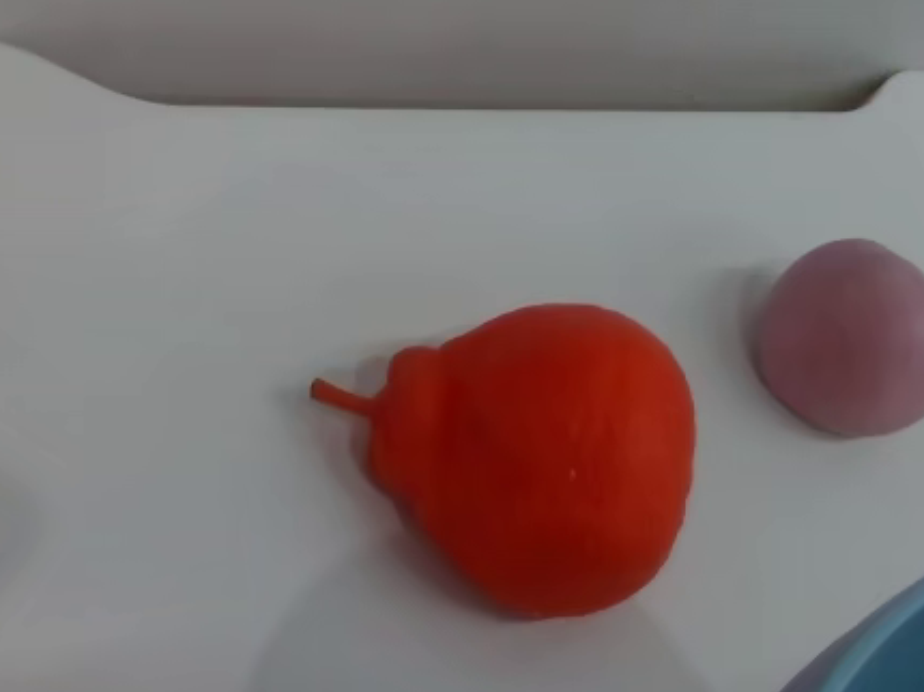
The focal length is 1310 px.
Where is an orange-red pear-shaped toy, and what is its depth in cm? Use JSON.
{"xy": [533, 439], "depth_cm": 32.7}
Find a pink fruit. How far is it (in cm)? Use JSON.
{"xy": [854, 336], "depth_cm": 41.1}
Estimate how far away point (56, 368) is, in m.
0.341
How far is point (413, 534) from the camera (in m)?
0.358
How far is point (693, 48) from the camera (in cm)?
49.8
